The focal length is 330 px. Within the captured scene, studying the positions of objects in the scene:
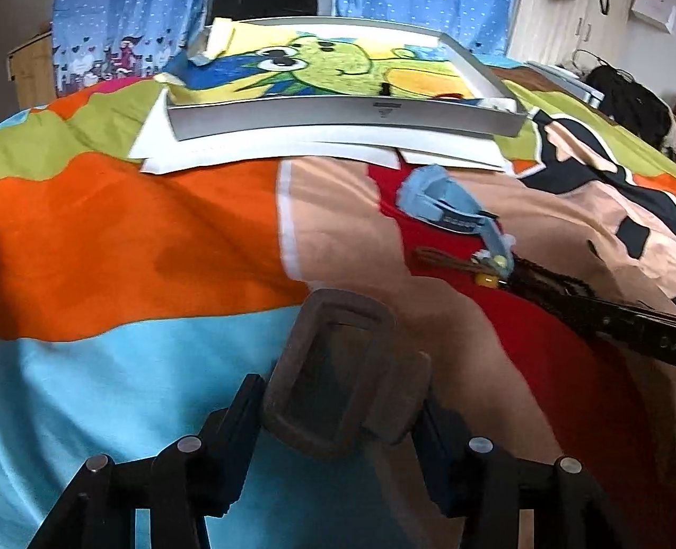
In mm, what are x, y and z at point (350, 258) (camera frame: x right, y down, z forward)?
(8, -10, 209)

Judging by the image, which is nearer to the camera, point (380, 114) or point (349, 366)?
point (349, 366)

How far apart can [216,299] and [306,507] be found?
0.321 ft

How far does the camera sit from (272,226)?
0.215 m

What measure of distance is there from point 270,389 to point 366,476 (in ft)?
0.183

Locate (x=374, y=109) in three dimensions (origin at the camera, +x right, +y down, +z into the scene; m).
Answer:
(0.031, -0.140, 0.249)

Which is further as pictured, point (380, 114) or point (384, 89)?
point (384, 89)

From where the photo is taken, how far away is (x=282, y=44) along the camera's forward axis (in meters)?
0.352

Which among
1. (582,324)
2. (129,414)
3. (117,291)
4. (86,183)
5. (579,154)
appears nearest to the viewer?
(129,414)

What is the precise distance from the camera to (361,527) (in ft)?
0.319

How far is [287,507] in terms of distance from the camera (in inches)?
3.90

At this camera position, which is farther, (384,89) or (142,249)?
(384,89)

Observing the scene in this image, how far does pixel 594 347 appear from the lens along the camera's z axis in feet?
0.509

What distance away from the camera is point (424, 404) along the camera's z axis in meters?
0.094

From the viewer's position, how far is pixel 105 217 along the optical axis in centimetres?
17.8

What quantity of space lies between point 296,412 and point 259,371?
0.112 feet

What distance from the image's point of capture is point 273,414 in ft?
0.326

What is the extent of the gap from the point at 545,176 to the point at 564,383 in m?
0.301

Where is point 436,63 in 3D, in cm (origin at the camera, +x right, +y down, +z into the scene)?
(13.6, -29.7, 36.9)

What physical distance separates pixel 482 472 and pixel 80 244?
239mm

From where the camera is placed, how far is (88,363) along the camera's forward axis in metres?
0.112

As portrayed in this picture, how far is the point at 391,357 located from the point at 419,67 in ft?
1.303

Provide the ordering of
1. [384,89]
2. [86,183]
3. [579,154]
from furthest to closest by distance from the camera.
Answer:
[579,154]
[384,89]
[86,183]
